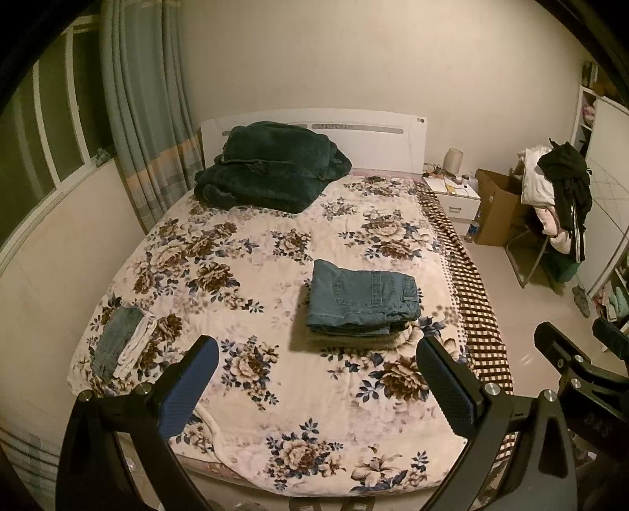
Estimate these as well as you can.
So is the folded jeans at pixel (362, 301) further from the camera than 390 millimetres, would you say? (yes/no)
yes
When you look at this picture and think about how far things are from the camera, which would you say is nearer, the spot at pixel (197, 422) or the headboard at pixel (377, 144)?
the spot at pixel (197, 422)
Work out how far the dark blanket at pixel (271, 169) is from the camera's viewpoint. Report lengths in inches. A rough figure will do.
~47 inches
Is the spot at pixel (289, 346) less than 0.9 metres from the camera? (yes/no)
yes
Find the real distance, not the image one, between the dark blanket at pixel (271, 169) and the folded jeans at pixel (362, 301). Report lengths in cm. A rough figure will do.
~89 centimetres
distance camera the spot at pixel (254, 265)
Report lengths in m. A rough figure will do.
~0.89 metres
